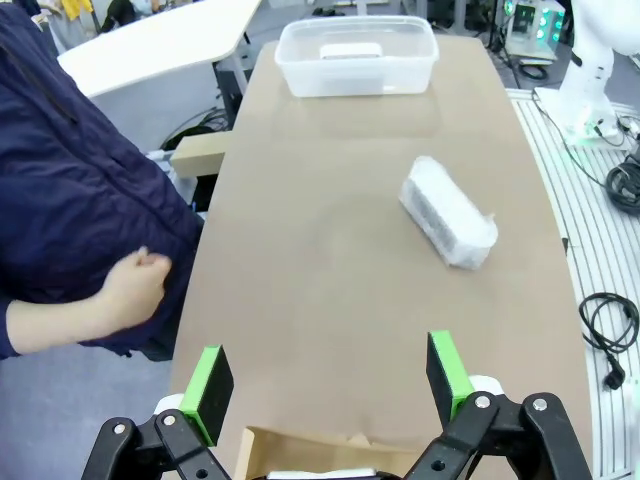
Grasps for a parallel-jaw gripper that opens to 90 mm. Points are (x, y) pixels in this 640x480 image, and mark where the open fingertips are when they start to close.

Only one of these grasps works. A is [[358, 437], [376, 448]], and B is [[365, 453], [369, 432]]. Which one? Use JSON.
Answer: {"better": "B", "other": "finger_hits_object"}

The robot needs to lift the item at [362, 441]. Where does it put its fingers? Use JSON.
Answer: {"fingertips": [[367, 456], [373, 431]]}

